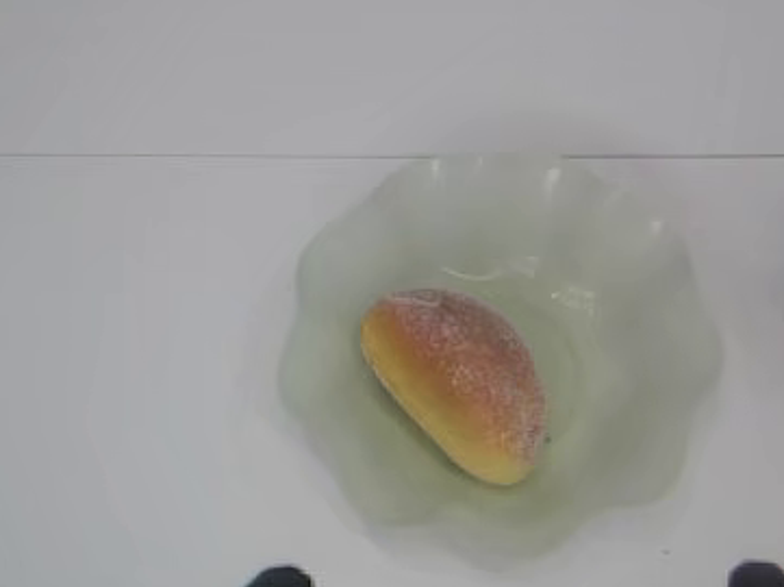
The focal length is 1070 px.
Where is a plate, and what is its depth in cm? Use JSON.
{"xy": [535, 238], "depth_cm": 58.9}
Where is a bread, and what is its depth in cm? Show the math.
Location: (448, 357)
Edges: (384, 295), (537, 449)
Apparent size = sqrt((537 - 384)^2 + (449 - 295)^2) = 217 px
True size: about 11.0 cm
Distance from the camera = focal length * true size / apparent size = 1070 * 11.0 / 217 = 54.2 cm
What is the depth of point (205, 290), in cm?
59.3
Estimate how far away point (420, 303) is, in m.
0.532
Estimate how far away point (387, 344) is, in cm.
52.8
